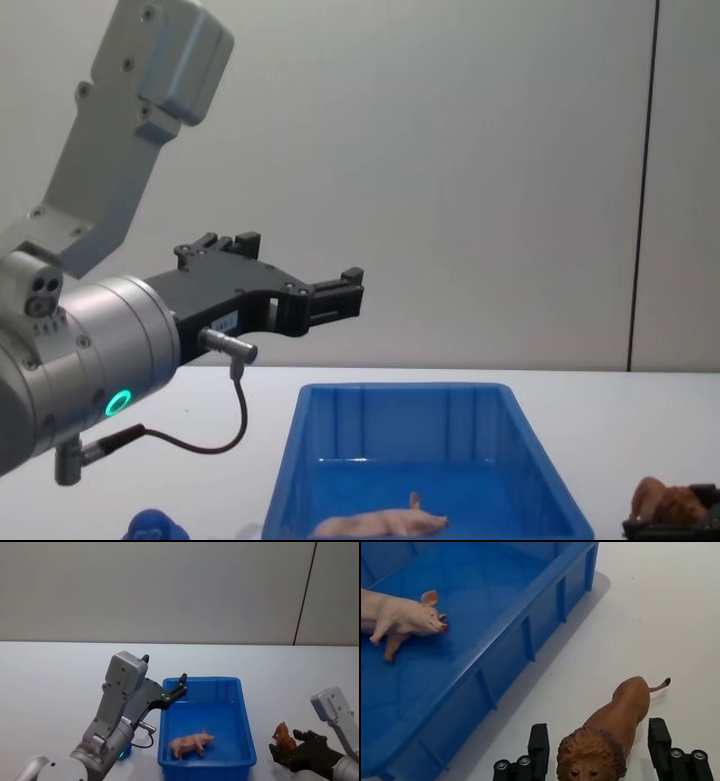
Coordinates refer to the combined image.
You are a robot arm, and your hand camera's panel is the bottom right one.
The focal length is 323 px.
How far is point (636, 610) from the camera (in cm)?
29.3
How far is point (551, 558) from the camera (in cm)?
31.5
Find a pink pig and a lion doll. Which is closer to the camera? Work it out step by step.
Pink pig: pixel (379, 612), depth ≈ 22.2 cm
Lion doll: pixel (602, 743), depth ≈ 14.4 cm
Depths: 14.4 < 22.2
Closer to the camera: lion doll
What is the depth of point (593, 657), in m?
0.26
